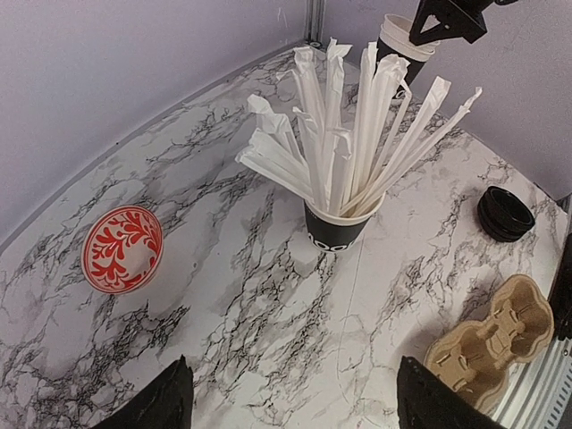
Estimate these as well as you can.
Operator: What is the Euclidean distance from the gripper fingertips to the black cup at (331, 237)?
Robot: 238mm
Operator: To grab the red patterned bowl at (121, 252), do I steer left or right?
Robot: left
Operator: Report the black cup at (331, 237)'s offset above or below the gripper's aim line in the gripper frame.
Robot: 64mm down
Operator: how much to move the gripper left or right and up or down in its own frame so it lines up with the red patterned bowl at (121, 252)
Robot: 227mm left; 100mm down
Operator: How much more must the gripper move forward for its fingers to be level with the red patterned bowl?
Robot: 244mm
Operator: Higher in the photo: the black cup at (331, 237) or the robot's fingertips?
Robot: the black cup at (331, 237)
